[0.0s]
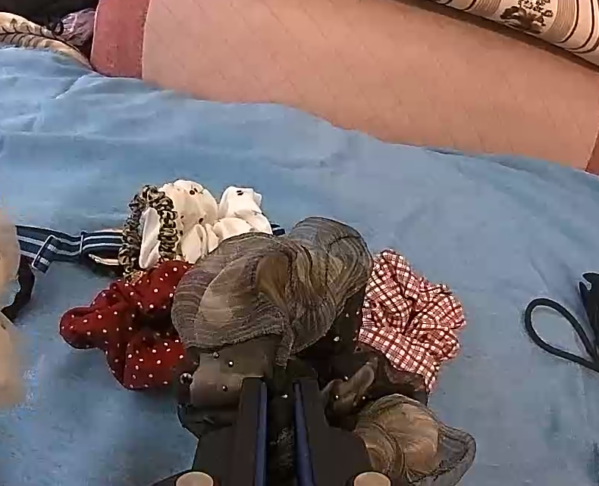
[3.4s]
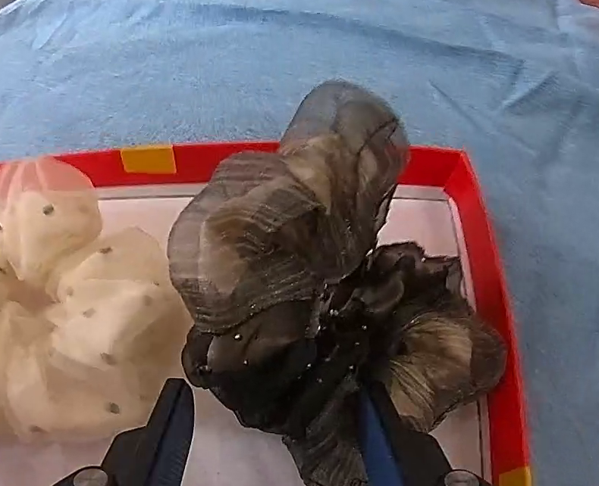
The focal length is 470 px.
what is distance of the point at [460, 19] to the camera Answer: about 30.5 cm
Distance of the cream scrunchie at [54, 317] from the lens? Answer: about 13.9 cm
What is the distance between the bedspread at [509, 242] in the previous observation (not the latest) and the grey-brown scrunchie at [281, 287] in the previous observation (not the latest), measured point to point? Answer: about 33.1 cm
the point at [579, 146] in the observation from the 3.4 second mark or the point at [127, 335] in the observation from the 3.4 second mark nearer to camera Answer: the point at [127, 335] in the observation from the 3.4 second mark
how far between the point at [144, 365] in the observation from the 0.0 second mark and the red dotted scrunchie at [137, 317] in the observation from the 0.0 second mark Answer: about 2.6 cm
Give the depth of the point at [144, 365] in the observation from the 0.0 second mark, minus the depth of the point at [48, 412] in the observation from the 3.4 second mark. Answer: 8.4 cm
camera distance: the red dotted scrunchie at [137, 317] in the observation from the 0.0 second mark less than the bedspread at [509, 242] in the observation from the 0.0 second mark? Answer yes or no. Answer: yes
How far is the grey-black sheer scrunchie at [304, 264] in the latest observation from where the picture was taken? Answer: about 11.0 cm
